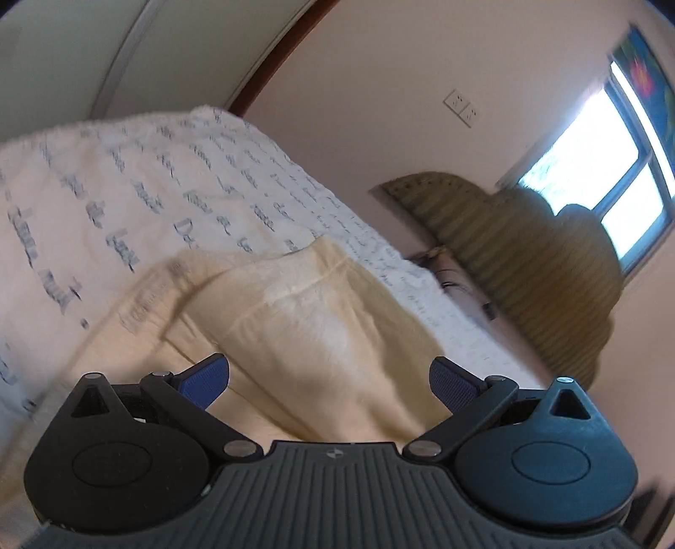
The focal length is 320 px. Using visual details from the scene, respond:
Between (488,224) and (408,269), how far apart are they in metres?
0.88

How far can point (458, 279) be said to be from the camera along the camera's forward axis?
1156 millimetres

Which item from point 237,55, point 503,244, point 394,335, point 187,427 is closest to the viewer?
point 187,427

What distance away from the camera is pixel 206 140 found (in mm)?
394

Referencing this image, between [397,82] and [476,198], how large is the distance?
61.4 cm

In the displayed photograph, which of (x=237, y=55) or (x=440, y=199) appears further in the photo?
(x=440, y=199)

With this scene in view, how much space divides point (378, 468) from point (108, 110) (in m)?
0.91

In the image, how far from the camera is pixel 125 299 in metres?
0.18

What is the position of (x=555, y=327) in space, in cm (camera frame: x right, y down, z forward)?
(124.7, 24.1, 144.9)

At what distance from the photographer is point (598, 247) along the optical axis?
1.22 metres

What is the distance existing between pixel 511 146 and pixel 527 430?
1456 mm

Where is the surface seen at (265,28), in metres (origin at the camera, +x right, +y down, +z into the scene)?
(-0.253, -0.949, 0.865)

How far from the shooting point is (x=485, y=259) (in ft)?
4.49

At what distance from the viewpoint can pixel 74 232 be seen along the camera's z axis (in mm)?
169

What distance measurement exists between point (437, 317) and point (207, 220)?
18.11 inches

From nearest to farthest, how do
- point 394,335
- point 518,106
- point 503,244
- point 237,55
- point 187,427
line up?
1. point 187,427
2. point 394,335
3. point 237,55
4. point 518,106
5. point 503,244

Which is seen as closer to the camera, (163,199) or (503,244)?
(163,199)

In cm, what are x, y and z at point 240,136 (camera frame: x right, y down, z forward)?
(-16.5, -26.1, 49.8)

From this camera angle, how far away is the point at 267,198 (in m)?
0.42

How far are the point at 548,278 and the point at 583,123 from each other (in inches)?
32.40

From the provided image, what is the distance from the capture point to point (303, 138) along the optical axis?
129.9cm

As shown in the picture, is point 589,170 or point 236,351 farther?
point 589,170

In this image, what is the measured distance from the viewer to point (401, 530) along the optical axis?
0.129 ft
